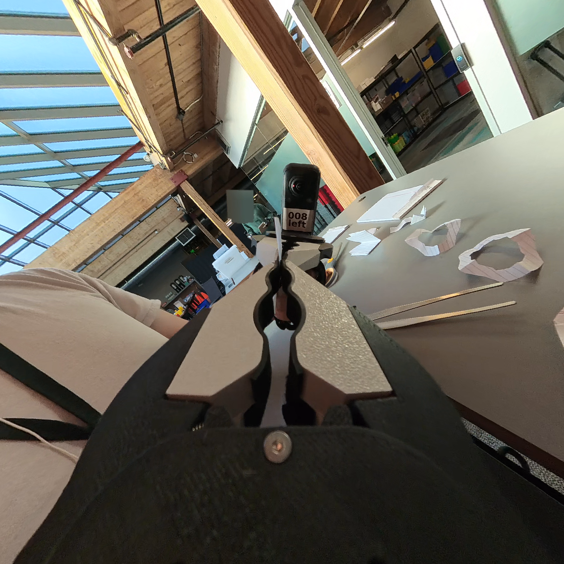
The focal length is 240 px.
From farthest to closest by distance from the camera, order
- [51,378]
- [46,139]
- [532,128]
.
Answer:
1. [46,139]
2. [532,128]
3. [51,378]

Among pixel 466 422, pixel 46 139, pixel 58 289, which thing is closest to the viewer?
pixel 466 422

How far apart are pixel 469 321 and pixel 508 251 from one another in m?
0.106

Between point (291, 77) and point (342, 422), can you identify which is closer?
point (342, 422)

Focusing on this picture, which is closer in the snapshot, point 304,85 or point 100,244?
point 304,85

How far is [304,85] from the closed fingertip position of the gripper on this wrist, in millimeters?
1220

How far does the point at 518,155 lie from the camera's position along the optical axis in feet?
1.320

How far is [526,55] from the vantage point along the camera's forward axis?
1.428m

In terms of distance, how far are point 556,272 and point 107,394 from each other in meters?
0.467

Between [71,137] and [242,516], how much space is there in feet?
22.522

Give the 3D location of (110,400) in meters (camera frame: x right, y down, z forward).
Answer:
(-0.193, 0.133, 0.266)

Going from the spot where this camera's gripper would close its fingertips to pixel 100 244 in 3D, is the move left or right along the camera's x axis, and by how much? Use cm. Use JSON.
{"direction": "left", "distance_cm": 372.6}

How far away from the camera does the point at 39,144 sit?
4.775 meters

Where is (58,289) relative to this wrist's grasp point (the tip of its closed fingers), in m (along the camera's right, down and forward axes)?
(-0.310, 0.024, 0.177)

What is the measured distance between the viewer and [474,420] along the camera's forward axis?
17.6 centimetres

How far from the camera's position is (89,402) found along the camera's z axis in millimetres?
254

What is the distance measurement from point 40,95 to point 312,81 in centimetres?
518.5

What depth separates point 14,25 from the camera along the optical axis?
2605mm

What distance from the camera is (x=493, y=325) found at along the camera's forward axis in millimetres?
214

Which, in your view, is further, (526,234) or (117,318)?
(117,318)

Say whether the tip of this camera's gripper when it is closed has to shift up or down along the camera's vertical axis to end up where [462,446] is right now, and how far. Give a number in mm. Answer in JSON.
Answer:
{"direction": "down", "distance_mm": 50}

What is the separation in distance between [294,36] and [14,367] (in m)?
3.814

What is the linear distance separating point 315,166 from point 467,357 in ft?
0.792

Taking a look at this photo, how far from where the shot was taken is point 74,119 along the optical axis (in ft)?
14.484

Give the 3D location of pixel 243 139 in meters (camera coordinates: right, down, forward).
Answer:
(-0.719, -2.695, 4.471)

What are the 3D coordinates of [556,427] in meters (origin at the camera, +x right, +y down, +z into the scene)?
(0.166, 0.088, 0.143)

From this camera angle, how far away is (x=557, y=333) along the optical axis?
0.544 ft
